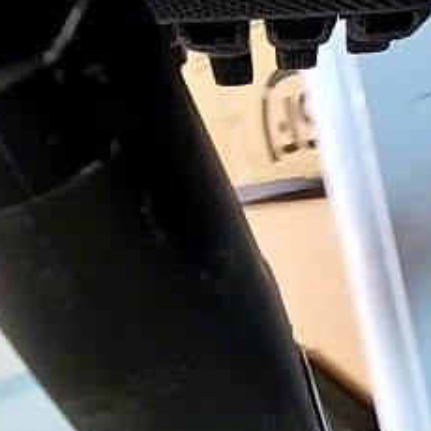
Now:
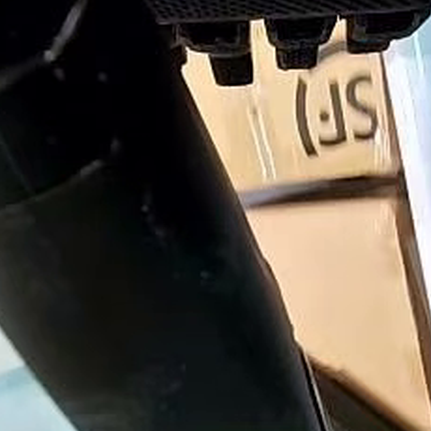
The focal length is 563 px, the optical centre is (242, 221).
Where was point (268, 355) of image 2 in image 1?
on the gripper
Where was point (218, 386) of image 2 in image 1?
on the gripper
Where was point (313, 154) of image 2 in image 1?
[275, 160]
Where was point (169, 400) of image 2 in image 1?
on the gripper
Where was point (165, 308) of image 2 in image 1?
on the gripper
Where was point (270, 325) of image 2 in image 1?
on the gripper
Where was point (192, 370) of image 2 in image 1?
on the gripper
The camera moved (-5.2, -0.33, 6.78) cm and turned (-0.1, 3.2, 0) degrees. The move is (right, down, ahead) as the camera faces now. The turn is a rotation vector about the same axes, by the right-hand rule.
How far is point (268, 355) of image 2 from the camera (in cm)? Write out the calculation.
In image 1: it moves with the camera, so can't triangulate
Estimated depth: about 8.0 cm
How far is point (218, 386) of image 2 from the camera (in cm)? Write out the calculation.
In image 1: it moves with the camera, so can't triangulate
Estimated depth: about 7.5 cm
